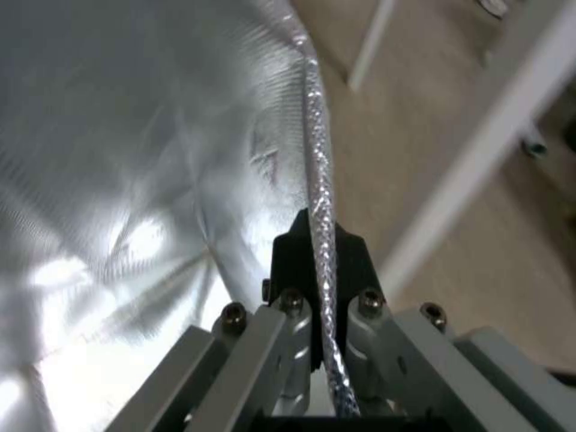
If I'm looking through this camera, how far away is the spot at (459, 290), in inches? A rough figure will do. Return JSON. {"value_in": 20}
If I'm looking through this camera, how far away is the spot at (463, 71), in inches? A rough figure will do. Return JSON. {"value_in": 44}
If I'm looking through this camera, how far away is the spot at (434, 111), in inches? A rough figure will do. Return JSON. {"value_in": 35}
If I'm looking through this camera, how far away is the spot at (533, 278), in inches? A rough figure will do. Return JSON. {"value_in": 23}
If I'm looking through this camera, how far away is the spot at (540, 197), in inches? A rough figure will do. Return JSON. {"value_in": 31}
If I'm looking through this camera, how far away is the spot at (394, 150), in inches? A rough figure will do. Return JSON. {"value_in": 28}
